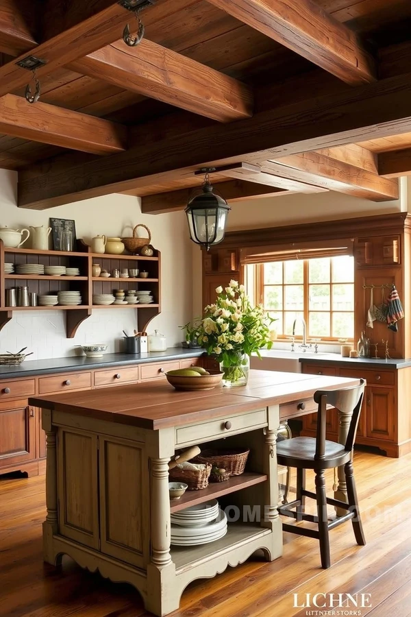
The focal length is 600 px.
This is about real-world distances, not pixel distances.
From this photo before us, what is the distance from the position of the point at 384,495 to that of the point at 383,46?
10.2 ft

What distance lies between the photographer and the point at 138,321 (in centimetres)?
695

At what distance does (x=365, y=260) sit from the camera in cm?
600

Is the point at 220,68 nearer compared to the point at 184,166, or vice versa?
the point at 220,68

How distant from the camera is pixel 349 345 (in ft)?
20.0

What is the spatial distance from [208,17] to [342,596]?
2.82 meters

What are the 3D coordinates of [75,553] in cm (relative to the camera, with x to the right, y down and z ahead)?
(-70, 131, 320)

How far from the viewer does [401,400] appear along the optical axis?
18.2ft

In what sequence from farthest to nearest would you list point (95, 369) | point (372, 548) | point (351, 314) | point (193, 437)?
point (351, 314)
point (95, 369)
point (372, 548)
point (193, 437)

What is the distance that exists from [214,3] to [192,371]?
209 cm

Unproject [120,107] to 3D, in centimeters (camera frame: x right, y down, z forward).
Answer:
(-57, -135, 402)

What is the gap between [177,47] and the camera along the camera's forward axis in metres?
3.13

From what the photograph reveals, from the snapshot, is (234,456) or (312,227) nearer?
(234,456)

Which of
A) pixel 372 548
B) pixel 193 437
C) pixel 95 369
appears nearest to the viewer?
pixel 193 437

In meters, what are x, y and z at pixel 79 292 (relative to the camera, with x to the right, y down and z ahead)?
(-1.25, -0.16, 5.94)

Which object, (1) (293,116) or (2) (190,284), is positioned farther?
(2) (190,284)

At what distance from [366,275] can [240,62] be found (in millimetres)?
3206

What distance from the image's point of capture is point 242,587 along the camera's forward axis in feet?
10.0

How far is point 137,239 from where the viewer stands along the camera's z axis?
6.63 metres

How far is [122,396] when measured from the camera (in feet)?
11.2

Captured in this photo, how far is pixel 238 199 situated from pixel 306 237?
2.94ft

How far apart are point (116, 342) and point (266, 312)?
76.2 inches

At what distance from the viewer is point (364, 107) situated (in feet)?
10.7
